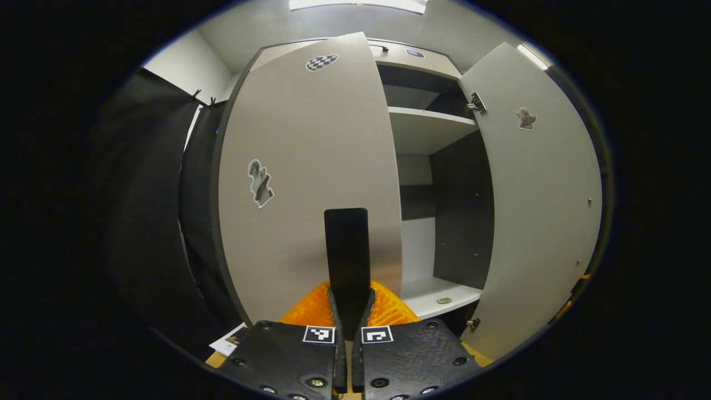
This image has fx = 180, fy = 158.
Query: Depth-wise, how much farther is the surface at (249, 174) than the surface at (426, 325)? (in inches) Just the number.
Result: 6.1
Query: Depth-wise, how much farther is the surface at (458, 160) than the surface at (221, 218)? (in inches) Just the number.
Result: 7.6
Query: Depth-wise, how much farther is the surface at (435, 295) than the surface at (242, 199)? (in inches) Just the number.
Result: 6.5
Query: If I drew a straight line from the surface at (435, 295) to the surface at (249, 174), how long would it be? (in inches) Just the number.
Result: 20.3
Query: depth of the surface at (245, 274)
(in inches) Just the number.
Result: 8.2
